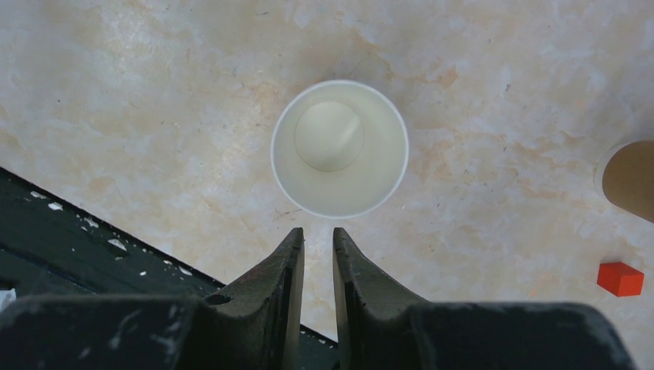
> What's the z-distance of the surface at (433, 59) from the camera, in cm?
About 28.8 cm.
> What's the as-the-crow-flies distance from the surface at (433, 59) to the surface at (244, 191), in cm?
About 20.4 cm.
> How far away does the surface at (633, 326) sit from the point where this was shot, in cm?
About 38.1 cm.
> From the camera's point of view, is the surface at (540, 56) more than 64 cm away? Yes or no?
No.
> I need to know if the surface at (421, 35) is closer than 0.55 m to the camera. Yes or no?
Yes.
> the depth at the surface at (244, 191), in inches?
About 12.0 in.
